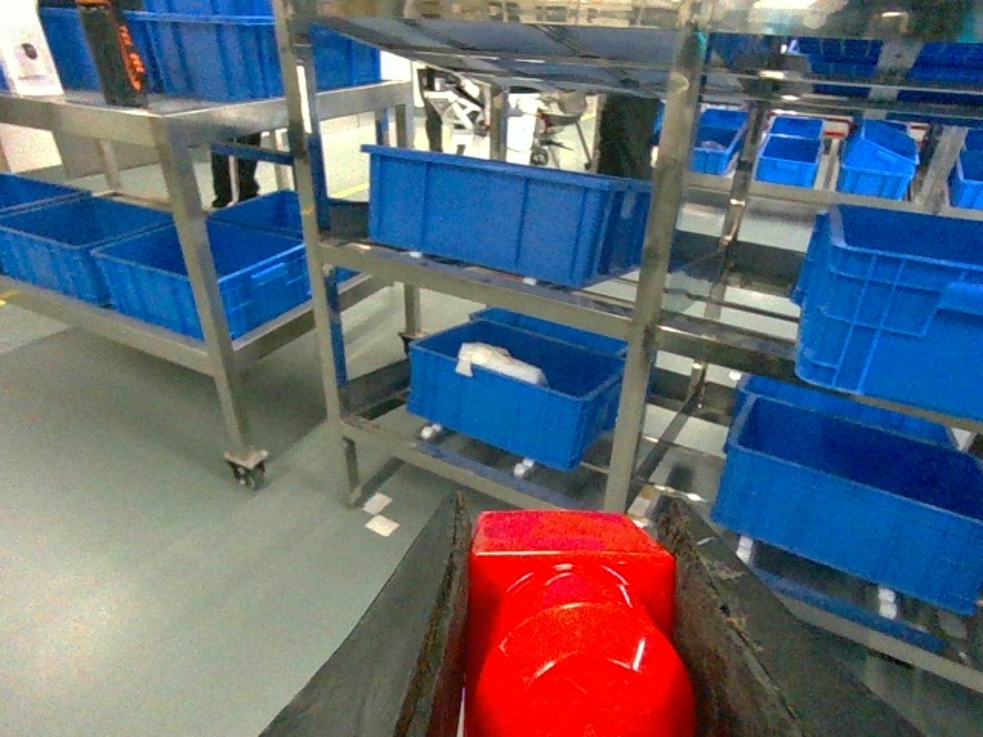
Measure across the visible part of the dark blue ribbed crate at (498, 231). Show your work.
True size ~ 17.6 cm
Edges: (494, 268), (508, 163)
Size in the image = sqrt((508 - 494)**2 + (268 - 163)**2) = 106 px
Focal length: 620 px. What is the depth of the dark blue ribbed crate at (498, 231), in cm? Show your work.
Distance from the camera = focal length * true size / size in the image = 620 * 17.6 / 106 = 102.9 cm
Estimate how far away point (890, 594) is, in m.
1.039
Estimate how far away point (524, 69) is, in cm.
125.2
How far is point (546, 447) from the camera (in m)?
1.284
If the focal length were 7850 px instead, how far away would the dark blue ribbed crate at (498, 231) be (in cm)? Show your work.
Distance from the camera = focal length * true size / size in the image = 7850 * 17.6 / 106 = 1303.4 cm
